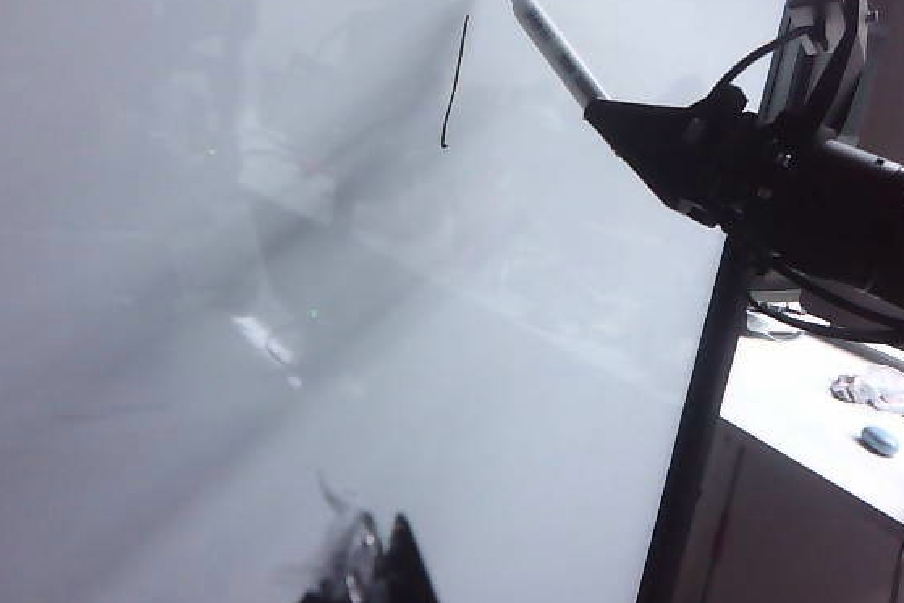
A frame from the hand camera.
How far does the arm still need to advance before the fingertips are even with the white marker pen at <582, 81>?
I'd say 34.0 centimeters.
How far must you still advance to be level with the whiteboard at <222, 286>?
About 28.1 centimeters.
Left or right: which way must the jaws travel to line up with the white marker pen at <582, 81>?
Hmm, right.
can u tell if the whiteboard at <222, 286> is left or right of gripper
I'd say left.
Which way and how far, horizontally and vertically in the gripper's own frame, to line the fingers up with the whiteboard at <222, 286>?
The gripper should go 12.0 centimeters to the left and 13.7 centimeters down.
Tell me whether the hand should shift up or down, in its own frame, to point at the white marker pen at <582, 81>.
Go down.
